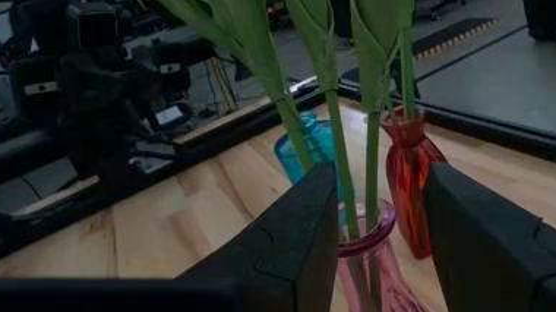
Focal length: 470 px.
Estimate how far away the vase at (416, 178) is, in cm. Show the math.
Physical size ≈ 10.9 cm
Edge pixels: (412, 121), (422, 258)
Size in the image = sqrt((422 - 412)^2 + (258 - 121)^2) = 137 px
Distance = focal length * physical size / size in the image = 470 * 10.9 / 137 = 37.4 cm
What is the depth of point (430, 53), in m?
3.708
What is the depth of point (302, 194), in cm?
8.4
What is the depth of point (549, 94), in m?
2.417
